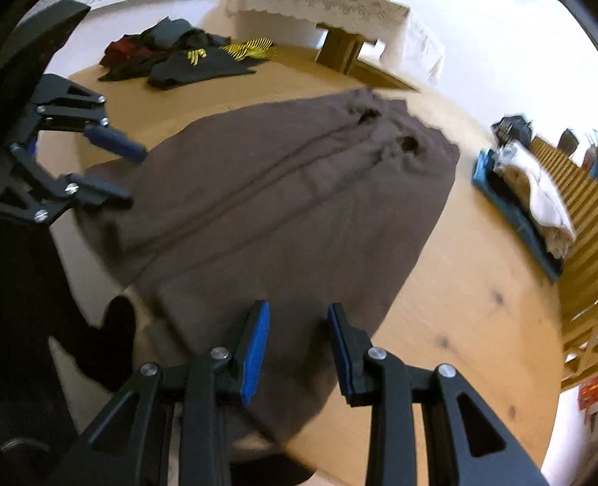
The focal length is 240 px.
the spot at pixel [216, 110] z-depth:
27.1 cm
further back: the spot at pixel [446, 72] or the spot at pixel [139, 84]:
The spot at pixel [446, 72]
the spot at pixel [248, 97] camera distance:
31.1 cm
